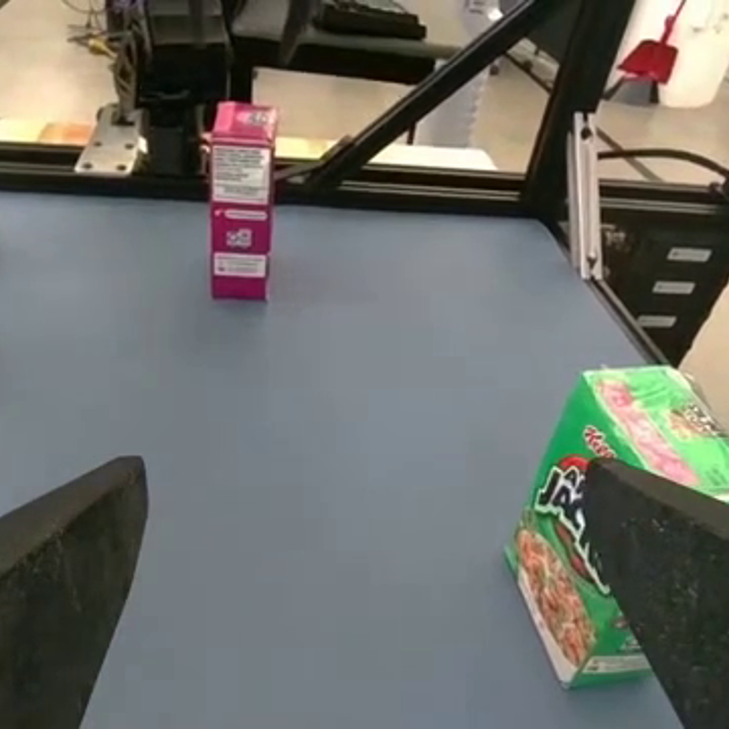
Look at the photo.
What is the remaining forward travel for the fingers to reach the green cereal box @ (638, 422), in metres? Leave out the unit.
0.119

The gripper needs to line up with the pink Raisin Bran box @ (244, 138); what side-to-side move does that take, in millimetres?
left: 53

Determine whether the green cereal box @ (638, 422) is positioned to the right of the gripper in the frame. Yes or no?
Yes

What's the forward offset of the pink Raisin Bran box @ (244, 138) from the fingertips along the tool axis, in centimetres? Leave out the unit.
34.5

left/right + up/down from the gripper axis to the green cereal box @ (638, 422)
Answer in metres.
right: 0.108 and down: 0.042

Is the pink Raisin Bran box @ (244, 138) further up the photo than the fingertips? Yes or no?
Yes

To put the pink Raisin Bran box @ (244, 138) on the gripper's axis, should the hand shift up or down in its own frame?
up

